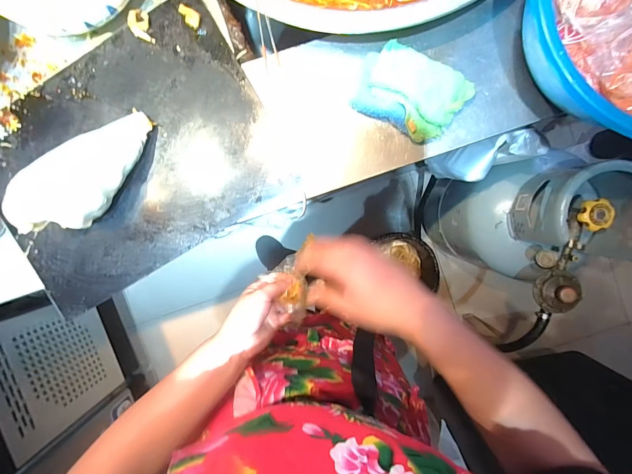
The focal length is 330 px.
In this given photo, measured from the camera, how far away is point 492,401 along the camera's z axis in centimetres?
31.6

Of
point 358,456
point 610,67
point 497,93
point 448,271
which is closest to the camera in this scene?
point 358,456

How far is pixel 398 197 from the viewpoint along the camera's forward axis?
126.3 centimetres

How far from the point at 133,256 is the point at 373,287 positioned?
13.34 inches

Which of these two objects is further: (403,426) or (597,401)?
(597,401)

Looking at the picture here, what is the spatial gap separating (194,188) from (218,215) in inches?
1.94

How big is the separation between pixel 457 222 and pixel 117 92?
0.764 m

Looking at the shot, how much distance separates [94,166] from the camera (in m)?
0.408

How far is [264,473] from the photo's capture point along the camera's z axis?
0.688 feet

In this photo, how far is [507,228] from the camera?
728mm

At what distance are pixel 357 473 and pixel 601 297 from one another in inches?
61.98

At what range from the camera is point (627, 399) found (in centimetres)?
64.2

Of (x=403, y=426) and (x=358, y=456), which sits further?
(x=403, y=426)

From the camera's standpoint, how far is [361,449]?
22.8cm

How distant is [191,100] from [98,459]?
1.381 feet

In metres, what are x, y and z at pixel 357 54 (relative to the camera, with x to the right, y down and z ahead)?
(0.058, -0.258, 0.464)

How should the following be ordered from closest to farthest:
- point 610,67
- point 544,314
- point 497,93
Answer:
point 610,67 → point 497,93 → point 544,314

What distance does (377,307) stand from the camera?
0.339 metres

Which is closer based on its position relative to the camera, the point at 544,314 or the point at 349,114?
the point at 349,114

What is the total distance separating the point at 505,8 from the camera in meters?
0.449

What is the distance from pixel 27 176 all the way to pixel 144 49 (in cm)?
21.8

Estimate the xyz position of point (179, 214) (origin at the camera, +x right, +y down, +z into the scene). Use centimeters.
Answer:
(-18.8, -3.1, 45.4)

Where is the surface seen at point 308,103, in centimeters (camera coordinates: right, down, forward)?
(-1.1, -19.2, 47.5)
